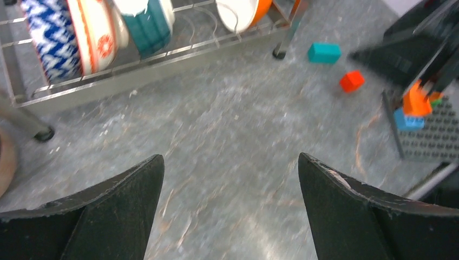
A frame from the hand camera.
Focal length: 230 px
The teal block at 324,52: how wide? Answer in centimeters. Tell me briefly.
About 3.4cm, judging by the image.
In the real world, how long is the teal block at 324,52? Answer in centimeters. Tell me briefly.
It's about 5.7cm long.
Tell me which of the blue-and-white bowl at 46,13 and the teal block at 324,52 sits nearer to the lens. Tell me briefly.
Looks like the blue-and-white bowl.
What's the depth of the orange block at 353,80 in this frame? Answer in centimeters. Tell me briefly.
Roughly 39.2cm from the viewpoint.
